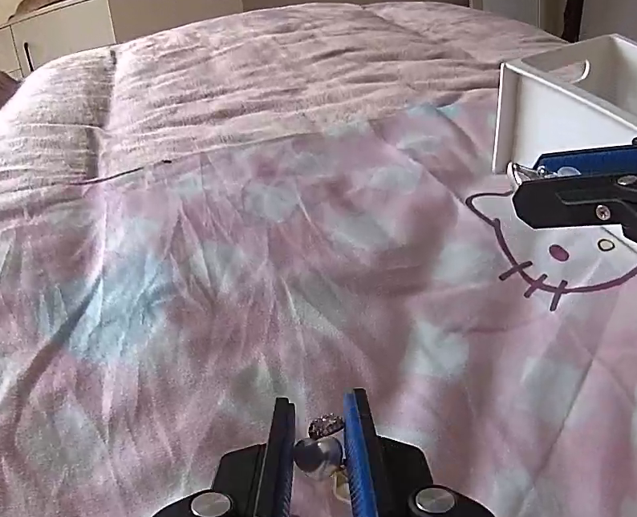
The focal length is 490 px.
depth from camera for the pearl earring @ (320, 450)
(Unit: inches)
4.5 in or so.
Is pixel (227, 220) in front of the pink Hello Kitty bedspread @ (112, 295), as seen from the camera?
No.
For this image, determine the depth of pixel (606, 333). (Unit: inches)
Its depth is about 10.2 in.
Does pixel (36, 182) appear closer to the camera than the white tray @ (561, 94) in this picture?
No.
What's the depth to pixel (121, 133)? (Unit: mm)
476 mm or so.
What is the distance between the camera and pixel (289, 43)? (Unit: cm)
I'd say 66.8 cm.
